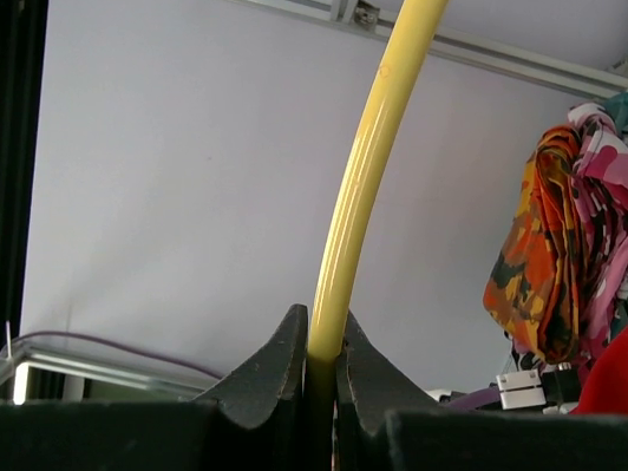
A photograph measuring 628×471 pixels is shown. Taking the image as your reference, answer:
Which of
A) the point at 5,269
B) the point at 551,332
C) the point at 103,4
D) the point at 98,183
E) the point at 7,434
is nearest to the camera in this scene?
the point at 7,434

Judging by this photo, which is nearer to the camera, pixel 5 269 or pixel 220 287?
pixel 220 287

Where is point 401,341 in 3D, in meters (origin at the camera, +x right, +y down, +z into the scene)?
(0.168, 0.202, 0.869)

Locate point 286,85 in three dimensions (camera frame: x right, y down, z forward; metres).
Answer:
(-0.044, -0.238, 0.744)

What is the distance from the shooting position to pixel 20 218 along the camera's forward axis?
2570 mm

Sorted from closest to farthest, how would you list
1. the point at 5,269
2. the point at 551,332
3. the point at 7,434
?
the point at 7,434
the point at 551,332
the point at 5,269

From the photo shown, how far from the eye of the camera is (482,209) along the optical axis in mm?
794

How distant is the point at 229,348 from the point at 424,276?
389 millimetres

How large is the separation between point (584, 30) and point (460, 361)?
612 millimetres

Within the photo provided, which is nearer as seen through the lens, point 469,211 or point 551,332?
point 551,332

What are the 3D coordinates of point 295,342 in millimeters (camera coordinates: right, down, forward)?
(-4, 24, 104)

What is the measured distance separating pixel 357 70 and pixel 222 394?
72.2 cm

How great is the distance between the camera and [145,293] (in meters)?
0.850

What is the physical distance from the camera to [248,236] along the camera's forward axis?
81.8 cm

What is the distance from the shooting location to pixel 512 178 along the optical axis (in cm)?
77.8

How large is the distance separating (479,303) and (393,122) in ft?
2.725

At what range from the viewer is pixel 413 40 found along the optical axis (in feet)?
0.253

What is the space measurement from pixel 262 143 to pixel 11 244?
7.782 feet

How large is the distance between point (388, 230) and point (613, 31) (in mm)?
481

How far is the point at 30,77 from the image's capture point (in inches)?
94.56

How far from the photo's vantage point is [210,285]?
2.769 ft

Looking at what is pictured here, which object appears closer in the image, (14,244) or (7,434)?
(7,434)

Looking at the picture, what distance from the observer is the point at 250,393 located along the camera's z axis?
0.255 feet
